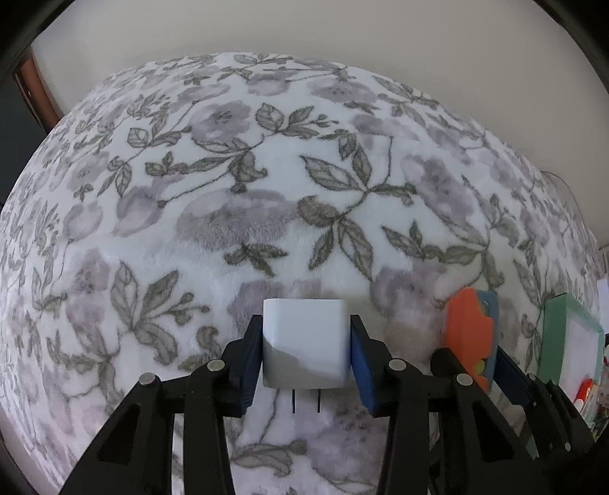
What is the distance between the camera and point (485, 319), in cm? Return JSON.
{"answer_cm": 11.0}
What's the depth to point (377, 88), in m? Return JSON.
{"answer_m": 0.221}
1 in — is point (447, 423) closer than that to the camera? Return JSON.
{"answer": false}
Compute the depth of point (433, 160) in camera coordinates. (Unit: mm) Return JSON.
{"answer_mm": 180}
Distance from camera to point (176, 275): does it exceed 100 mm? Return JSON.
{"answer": true}
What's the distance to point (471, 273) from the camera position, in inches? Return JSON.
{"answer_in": 5.7}
